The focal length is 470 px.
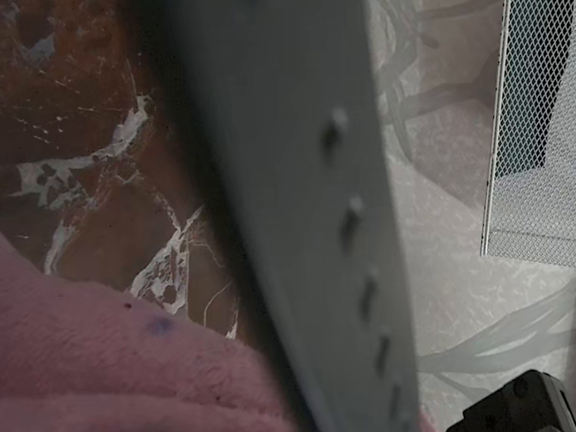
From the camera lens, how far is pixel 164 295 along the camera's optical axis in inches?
13.90

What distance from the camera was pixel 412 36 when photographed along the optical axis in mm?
570

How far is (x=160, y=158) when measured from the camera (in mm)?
336

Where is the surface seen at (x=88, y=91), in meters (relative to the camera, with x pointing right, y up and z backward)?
(-0.095, 0.060, -0.282)

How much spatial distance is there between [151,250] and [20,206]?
8.9cm

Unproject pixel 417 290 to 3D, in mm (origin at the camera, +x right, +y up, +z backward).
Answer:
(183, -99, -653)

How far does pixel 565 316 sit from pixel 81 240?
0.555 meters

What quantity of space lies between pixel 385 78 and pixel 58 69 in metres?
0.416

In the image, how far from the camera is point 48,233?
27.3cm

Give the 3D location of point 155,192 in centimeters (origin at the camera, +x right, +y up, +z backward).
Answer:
(-7.6, 1.4, -33.5)

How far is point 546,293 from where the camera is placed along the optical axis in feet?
1.870

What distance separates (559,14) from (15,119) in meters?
0.423

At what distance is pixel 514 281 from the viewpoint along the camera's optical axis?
1.922 ft

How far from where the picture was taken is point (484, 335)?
2.045 feet

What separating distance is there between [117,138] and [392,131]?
1.276 ft

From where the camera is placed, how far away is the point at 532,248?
0.515 m

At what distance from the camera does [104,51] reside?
289 mm
